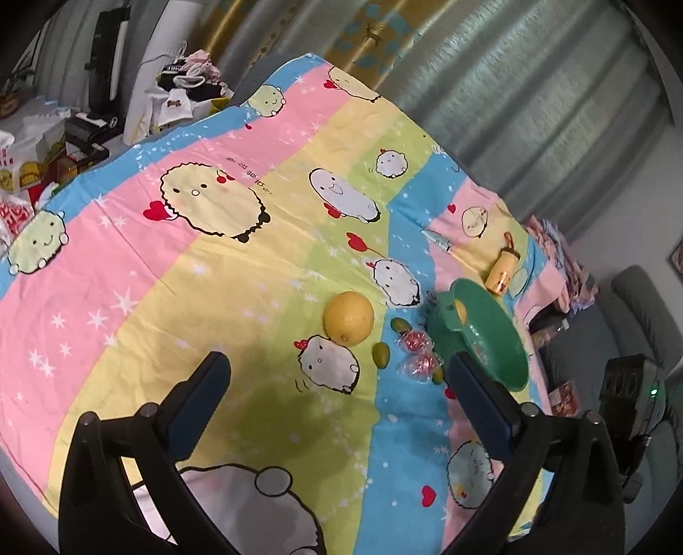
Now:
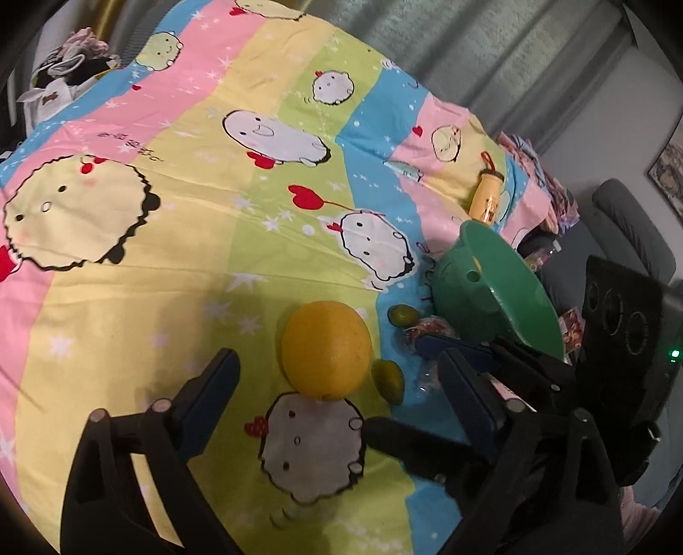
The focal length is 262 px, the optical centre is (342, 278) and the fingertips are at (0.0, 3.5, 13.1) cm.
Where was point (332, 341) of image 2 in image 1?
[349, 310]
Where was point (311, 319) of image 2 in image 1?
[342, 299]
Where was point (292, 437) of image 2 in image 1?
[317, 357]
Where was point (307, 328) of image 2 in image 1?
[338, 304]
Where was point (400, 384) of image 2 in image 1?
[386, 357]
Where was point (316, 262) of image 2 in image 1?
[354, 280]
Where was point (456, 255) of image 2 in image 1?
[443, 296]
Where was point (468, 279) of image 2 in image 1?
[446, 309]
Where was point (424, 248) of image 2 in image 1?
[432, 296]
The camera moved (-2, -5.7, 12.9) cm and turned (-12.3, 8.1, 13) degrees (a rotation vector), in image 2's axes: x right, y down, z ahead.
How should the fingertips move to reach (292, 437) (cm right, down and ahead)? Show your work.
Same point in image 1: (317, 357)
Lens distortion: too large to triangulate
Estimated depth ≈ 12.3 cm
Right of the camera ≈ -2.8 cm
Down from the camera ≈ 8.7 cm
From the fingertips = (right, down, depth) - fingertips = (-2.8, 8.7, 12.3) - (0.0, 3.5, 13.1) = (-2.8, 5.2, -0.8) cm
Between the fingers? no
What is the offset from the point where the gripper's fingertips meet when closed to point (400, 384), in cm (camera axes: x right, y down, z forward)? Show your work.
Same point in image 1: (386, 357)
Lens distortion: small
Without the rotation = (386, 357) rotated by (12.3, -8.1, -13) degrees = (357, 291)
Disparity in y = 291 - 384 = -93 px
Pixels from centre = 291 - 278 = 13 px
Depth = (focal length × move down - pixels from centre × move ahead) / disparity = (262 × (-5.7) - 13 × 12.9) / (-93) = (-1493.4 - 167.7) / (-93) = -1661.1 / (-93) = 17.9 cm
Right of the camera ≈ 4.2 cm
Down from the camera ≈ 7.7 cm
From the fingertips = (right, down, depth) - fingertips = (4.2, 7.7, 17.9) - (0.0, 3.5, 13.1) = (4.2, 4.2, 4.8) cm
Between the fingers? no
